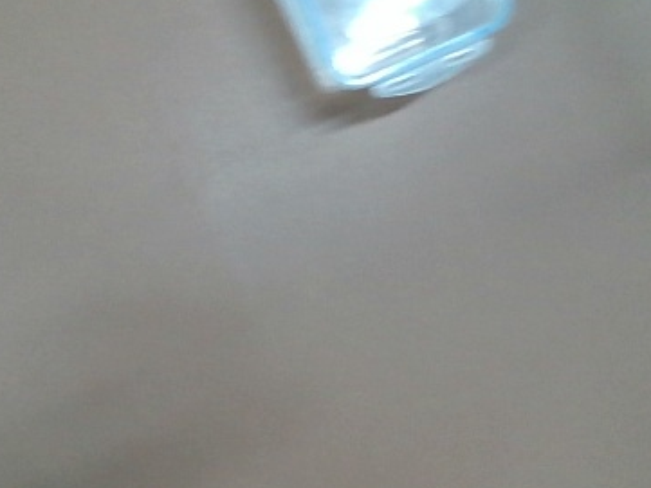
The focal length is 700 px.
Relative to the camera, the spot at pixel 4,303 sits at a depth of 48 centimetres.
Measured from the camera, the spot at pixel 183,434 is 51 centimetres away.
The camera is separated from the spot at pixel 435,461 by 53 centimetres.
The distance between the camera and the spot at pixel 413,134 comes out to 53 centimetres.
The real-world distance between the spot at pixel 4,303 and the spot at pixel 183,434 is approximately 16 centimetres.
